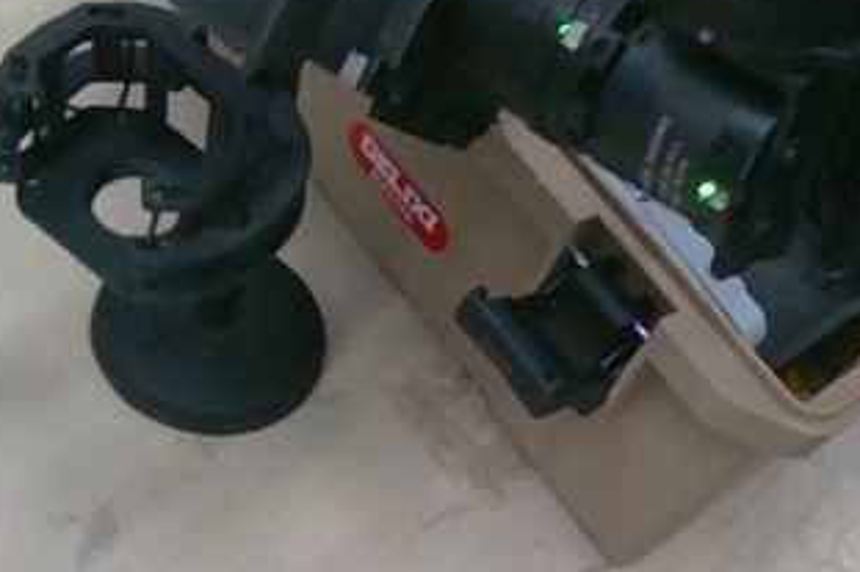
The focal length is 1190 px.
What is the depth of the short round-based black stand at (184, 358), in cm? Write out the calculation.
Physical span: about 10.7 cm
Edge pixels: (102, 374), (325, 332)
Span in the image = sqrt((325 - 102)^2 + (374 - 332)^2) = 227 px
Depth = focal length * physical span / span in the image = 1190 * 10.7 / 227 = 56.1 cm
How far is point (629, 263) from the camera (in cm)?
45.5
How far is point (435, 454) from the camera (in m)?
0.586
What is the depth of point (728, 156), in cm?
31.4
